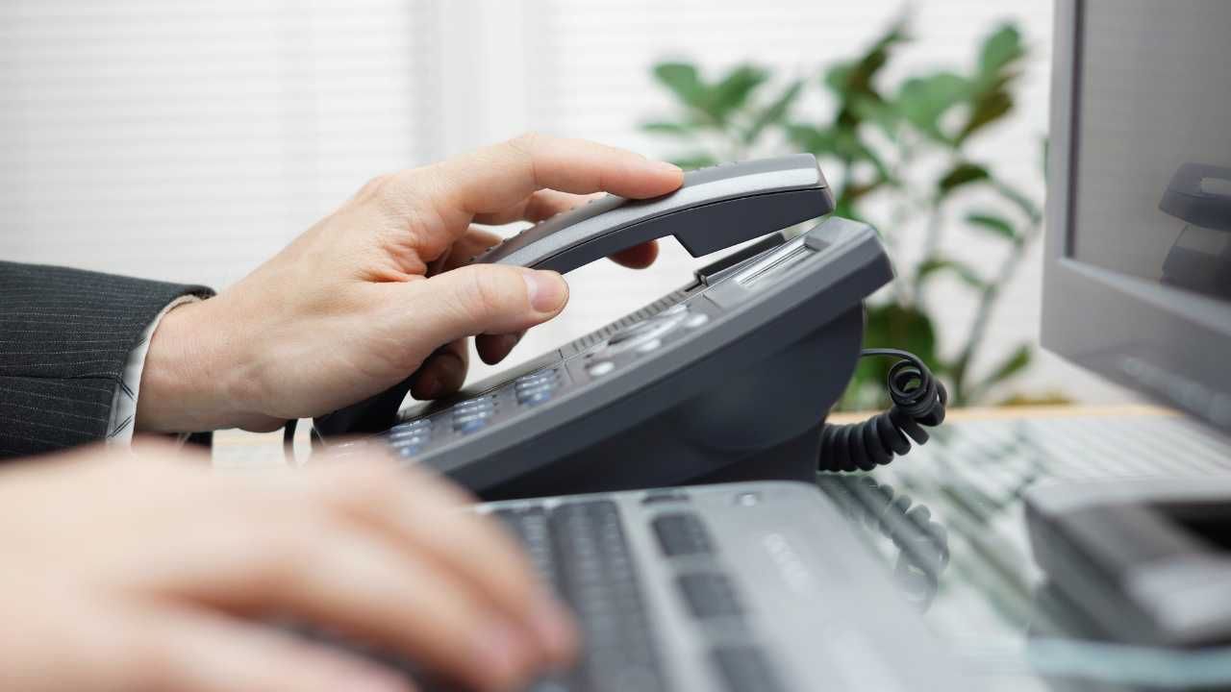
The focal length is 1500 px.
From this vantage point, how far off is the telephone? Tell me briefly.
Roughly 45.0cm from the viewpoint.
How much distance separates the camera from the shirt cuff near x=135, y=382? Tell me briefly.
Depth: 55.8cm.
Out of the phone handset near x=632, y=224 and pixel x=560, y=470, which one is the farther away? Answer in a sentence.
That would be the phone handset near x=632, y=224.
